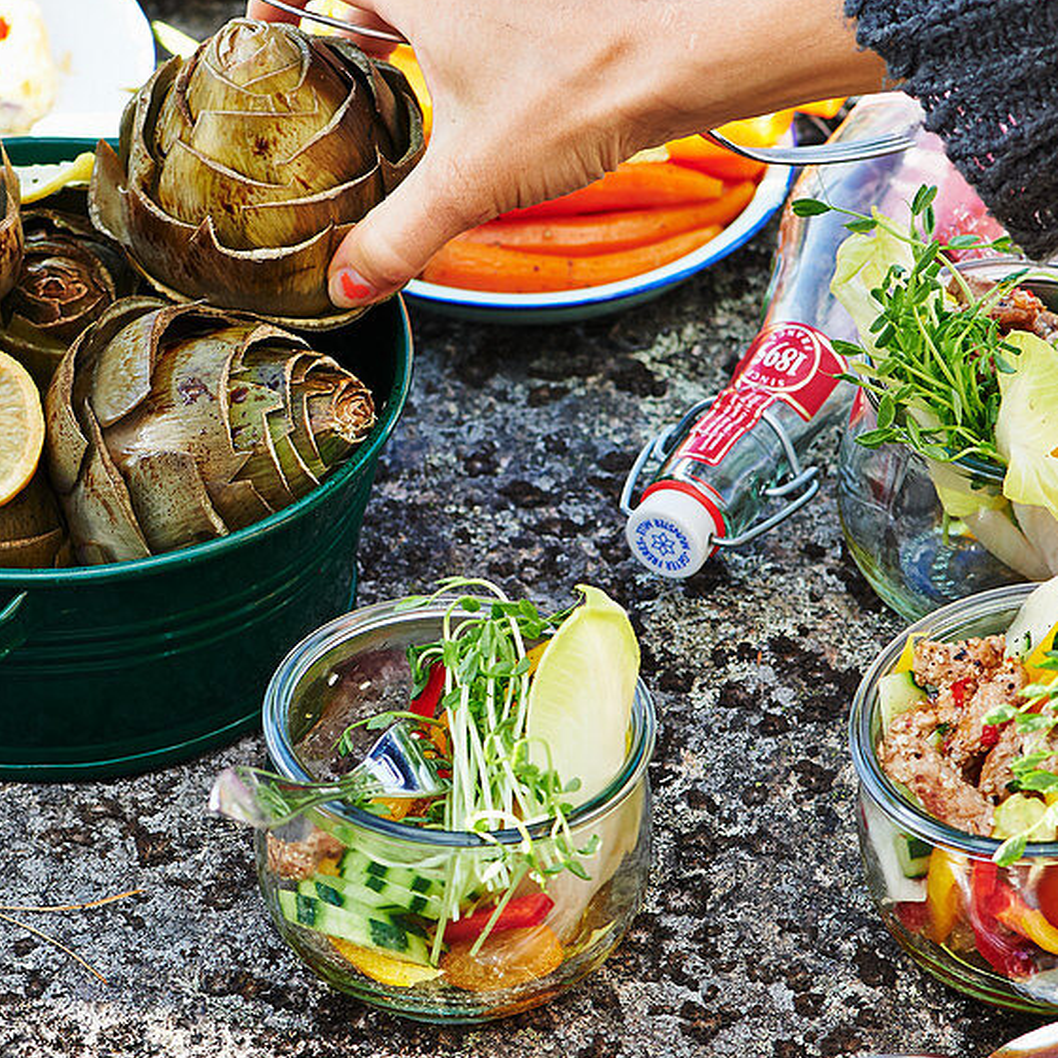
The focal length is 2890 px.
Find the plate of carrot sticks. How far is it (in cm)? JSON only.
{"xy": [613, 233], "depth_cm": 105.9}
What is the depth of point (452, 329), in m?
1.09
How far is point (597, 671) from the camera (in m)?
0.86
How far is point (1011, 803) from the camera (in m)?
0.83
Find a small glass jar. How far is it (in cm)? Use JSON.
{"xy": [407, 866], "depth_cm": 84.0}
